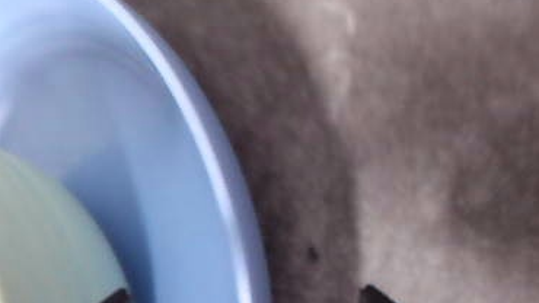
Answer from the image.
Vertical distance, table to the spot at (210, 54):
0.000 m
